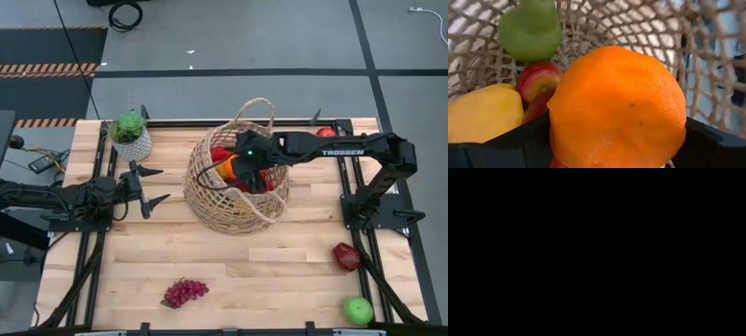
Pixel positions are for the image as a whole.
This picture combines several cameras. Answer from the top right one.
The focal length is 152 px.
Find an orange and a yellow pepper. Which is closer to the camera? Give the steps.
Orange: at (618, 107), depth ≈ 6.9 cm
Yellow pepper: at (486, 112), depth ≈ 13.5 cm
Depths: 6.9 < 13.5
Closer: orange
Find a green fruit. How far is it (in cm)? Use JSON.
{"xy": [530, 29], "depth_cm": 17.3}
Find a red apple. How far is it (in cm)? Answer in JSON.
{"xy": [538, 79], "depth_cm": 17.6}
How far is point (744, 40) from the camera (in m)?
0.128
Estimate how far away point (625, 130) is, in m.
0.071
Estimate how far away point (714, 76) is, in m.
0.176
